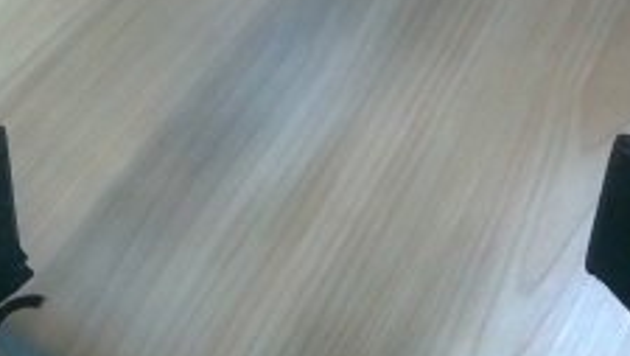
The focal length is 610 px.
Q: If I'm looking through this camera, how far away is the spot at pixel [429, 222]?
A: 22.1 cm.
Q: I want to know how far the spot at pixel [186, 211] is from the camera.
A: Its depth is about 22.3 cm.
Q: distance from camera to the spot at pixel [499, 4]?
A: Roughly 25.6 cm.
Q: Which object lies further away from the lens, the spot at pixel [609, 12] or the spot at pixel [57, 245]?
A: The spot at pixel [609, 12].
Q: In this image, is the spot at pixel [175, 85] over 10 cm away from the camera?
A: Yes.
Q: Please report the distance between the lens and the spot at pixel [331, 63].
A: The spot at pixel [331, 63] sits about 24.6 cm away.
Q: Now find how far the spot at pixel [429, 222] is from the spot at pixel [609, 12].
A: 11.8 cm or so.
